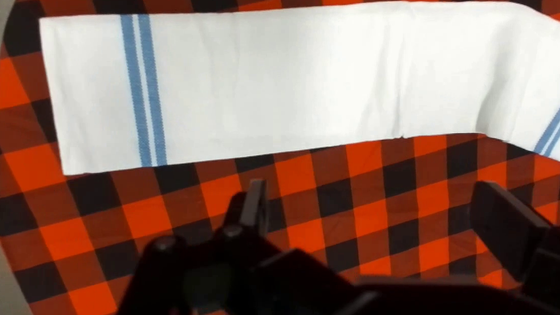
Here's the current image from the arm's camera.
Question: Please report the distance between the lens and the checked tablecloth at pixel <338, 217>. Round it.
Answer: 43 cm

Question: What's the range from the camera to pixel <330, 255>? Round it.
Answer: 45 cm

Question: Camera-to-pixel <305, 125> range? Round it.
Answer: 39 cm

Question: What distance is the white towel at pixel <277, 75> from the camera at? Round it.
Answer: 37 cm

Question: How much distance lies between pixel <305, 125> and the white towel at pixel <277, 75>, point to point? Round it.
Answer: 6 cm

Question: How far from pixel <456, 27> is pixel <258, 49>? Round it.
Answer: 21 cm

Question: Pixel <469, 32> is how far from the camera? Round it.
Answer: 38 cm

